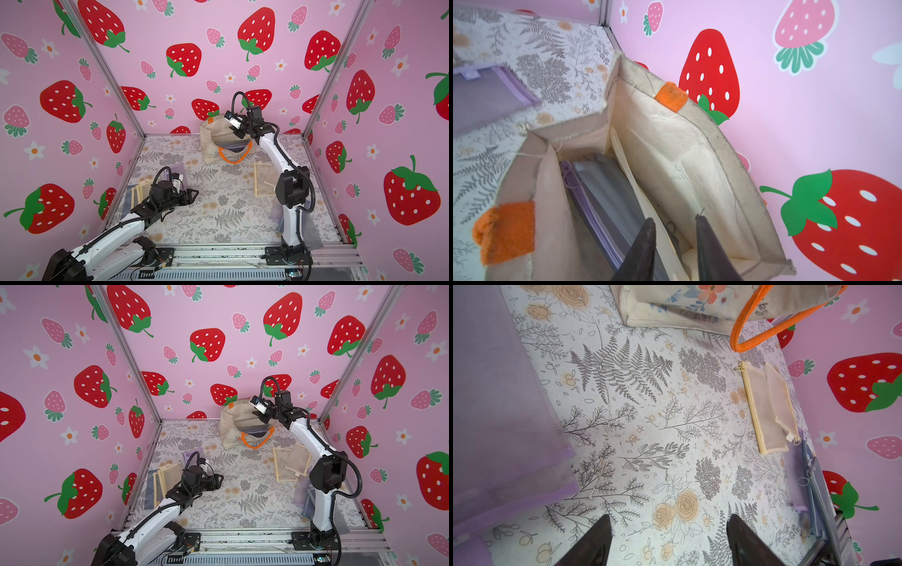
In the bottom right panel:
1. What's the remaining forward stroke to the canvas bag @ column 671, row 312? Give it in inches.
Around 11.8 in to go.
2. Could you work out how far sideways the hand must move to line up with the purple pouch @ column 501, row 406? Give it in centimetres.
Roughly 16.0 cm left for the purple pouch @ column 501, row 406.
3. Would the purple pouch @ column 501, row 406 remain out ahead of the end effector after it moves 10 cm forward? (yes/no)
no
